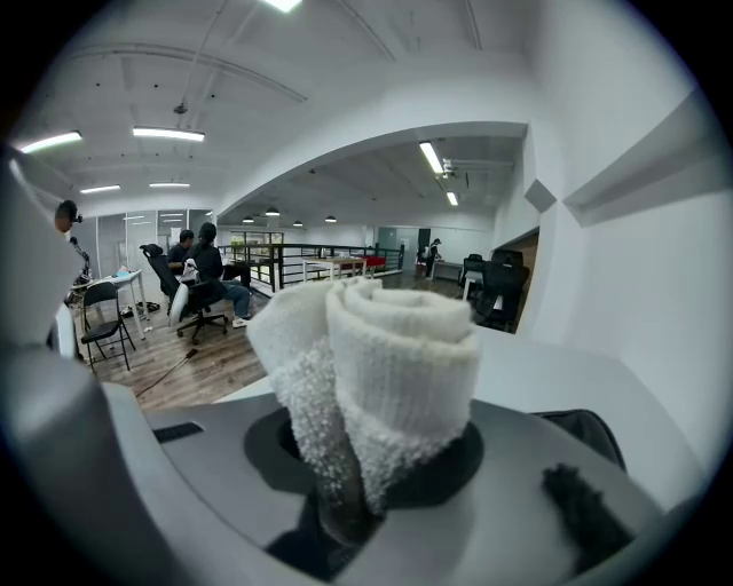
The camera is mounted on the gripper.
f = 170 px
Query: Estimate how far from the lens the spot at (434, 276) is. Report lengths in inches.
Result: 225.9
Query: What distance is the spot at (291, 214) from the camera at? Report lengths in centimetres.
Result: 530.9
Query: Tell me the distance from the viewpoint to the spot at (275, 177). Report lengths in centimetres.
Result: 237.2
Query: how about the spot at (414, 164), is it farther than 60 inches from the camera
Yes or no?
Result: yes
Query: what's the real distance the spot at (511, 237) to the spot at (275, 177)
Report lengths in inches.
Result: 162.2
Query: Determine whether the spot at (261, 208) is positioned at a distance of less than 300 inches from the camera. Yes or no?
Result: yes
